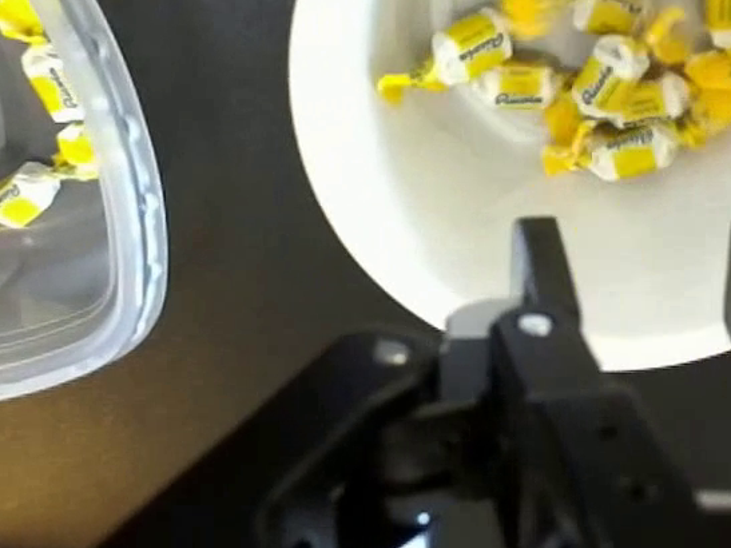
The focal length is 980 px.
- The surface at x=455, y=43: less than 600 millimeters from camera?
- yes
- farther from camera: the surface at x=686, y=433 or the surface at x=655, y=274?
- the surface at x=686, y=433
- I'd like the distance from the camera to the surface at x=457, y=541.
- approximately 420 millimeters
